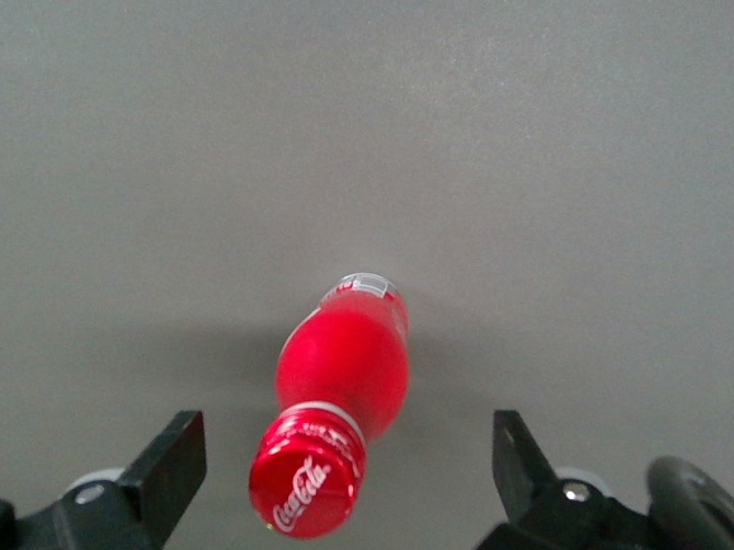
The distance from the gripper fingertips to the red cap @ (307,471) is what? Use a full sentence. The distance separating the red cap @ (307,471) from the fingertips is 5.1 cm.
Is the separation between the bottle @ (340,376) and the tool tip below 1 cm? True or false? false
